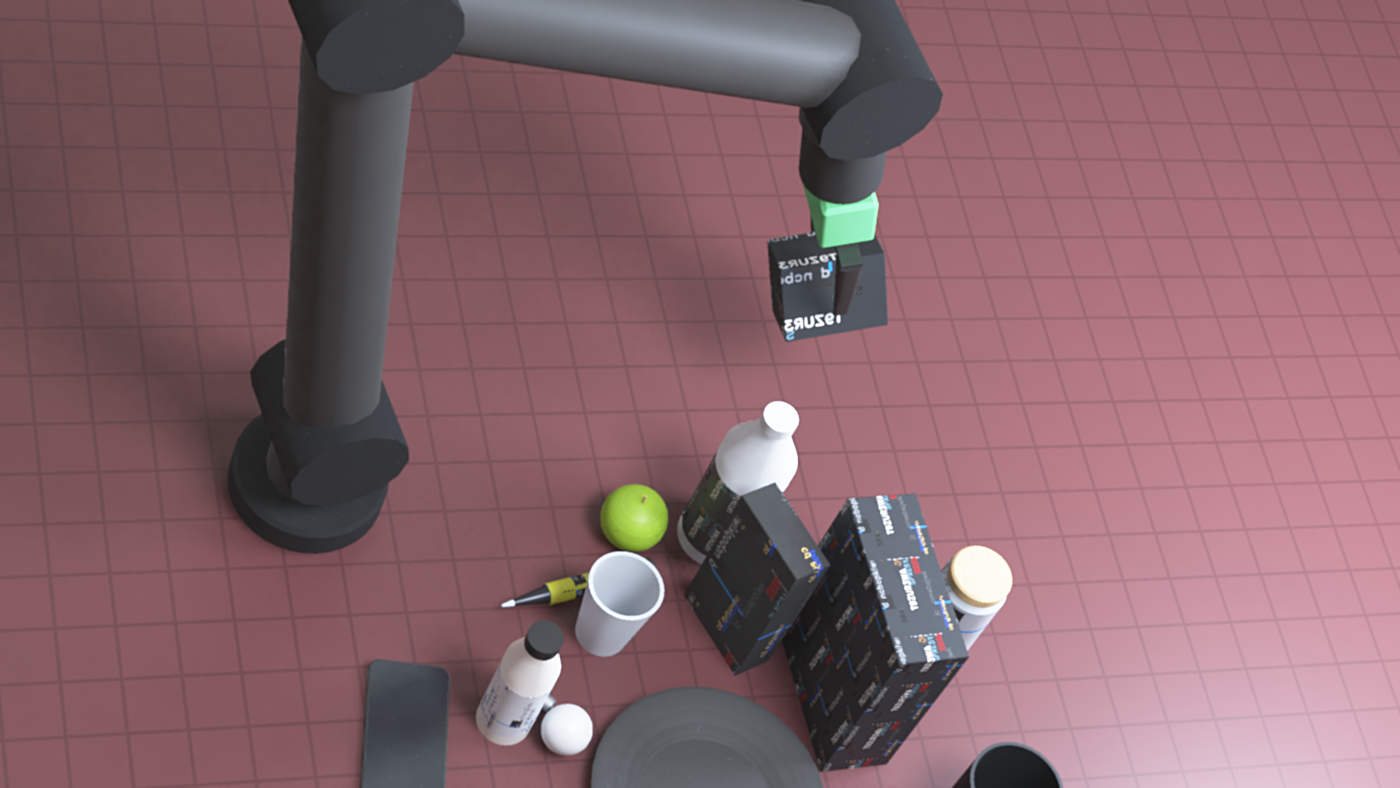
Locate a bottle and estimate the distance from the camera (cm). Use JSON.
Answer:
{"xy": [521, 684], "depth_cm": 232.8}

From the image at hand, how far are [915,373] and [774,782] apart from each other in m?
0.481

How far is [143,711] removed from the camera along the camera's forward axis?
233.5 cm

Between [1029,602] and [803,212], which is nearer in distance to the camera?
[1029,602]

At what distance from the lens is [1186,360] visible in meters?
2.864

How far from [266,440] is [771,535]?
444 millimetres

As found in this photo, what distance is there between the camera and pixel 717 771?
8.047ft

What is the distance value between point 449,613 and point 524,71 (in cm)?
61.8

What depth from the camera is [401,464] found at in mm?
2399

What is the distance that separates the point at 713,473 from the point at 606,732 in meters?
0.242

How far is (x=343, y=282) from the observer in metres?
2.151

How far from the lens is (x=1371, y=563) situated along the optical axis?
2790mm

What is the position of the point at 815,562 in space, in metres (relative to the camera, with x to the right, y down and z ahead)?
(0.096, 0.140, 2.389)

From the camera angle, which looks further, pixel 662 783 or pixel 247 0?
pixel 247 0

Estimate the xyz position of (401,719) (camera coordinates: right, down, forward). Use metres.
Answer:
(-0.248, 0.270, 2.389)

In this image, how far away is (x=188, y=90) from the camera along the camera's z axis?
2.691 m

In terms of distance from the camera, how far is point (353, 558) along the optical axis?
2.469 metres

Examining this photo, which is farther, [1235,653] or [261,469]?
[1235,653]
